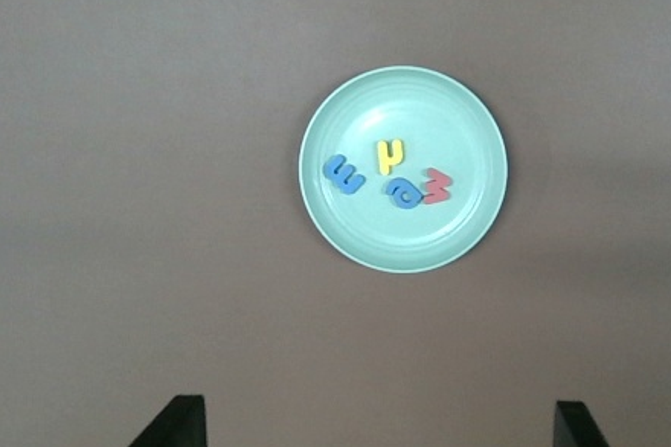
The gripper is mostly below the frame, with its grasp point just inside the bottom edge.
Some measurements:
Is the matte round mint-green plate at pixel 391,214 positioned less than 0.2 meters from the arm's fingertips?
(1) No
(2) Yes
(1) No
